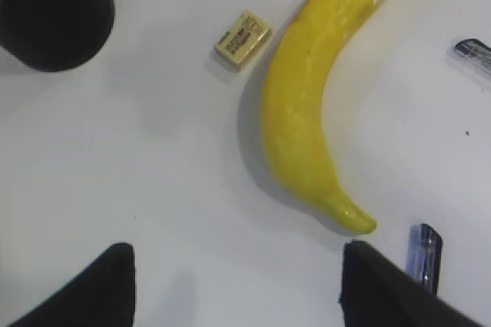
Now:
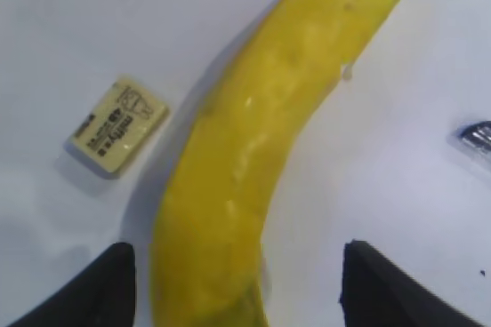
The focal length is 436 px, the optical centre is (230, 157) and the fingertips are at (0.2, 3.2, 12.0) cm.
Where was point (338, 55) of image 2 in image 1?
out of view
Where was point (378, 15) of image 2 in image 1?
out of view
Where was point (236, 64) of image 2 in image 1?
out of view
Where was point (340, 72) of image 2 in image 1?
[374, 1]
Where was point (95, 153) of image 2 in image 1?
[229, 52]
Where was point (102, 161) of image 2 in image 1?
[233, 57]
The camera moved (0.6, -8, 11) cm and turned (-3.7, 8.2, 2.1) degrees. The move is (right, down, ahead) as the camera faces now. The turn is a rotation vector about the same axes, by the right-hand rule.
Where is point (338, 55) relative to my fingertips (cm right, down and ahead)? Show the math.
In image 1: out of view, so can't triangulate
Depth: about 14.0 cm
Right of the camera = (x - centre x) * depth / focal length = (338 - 230) * 14.0 / 436 = 3.5 cm
Down from the camera = (y - centre y) * depth / focal length = (55 - 157) * 14.0 / 436 = -3.3 cm
Offset = (right, down, depth) - fingertips = (3.5, -3.3, 14.0) - (0.2, 3.2, 12.0) = (3.3, -6.5, 2.0) cm
If I closed now, would that point be between the fingertips? no
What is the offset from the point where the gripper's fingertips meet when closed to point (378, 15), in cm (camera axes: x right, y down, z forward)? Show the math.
In image 1: out of view, so can't triangulate
Depth: about 14.8 cm
Right of the camera = (x - centre x) * depth / focal length = (378 - 230) * 14.8 / 436 = 5.0 cm
Down from the camera = (y - centre y) * depth / focal length = (15 - 157) * 14.8 / 436 = -4.8 cm
Offset = (right, down, depth) - fingertips = (5.0, -4.8, 14.8) - (0.2, 3.2, 12.0) = (4.8, -8.0, 2.8) cm
If I closed now, would that point be between the fingertips? no
